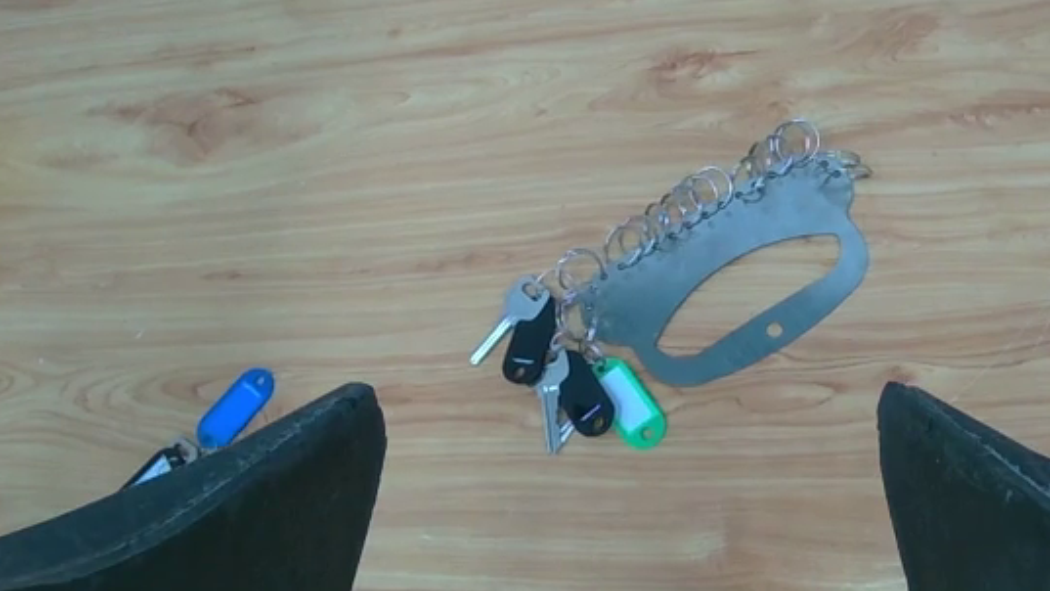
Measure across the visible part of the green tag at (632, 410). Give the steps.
True size ≈ 4.8 cm
Endpoints: (600, 362), (656, 446)
Apparent size = sqrt((656 - 600)^2 + (446 - 362)^2) = 101 px
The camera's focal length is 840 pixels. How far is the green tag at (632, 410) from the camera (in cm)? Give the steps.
Depth = focal length * true size / apparent size = 840 * 4.8 / 101 = 39.9 cm
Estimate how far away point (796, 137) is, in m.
0.440
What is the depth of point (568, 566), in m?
0.378
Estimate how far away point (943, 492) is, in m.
0.113
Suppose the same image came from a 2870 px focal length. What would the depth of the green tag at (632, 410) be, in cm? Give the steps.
Depth = focal length * true size / apparent size = 2870 * 4.8 / 101 = 136.4 cm
